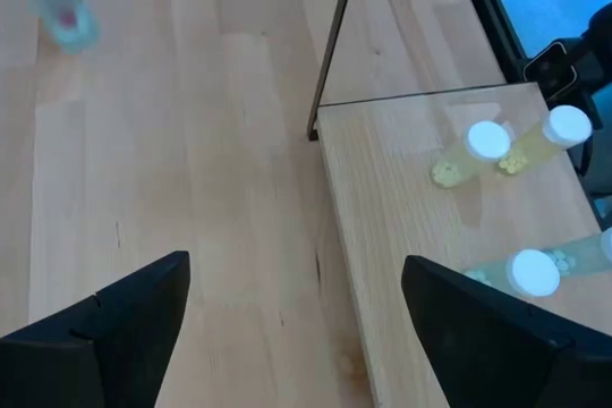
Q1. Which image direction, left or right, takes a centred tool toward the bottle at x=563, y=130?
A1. Right.

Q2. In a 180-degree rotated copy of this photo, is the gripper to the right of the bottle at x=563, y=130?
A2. Yes.

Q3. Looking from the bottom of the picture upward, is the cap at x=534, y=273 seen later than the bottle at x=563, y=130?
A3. No.

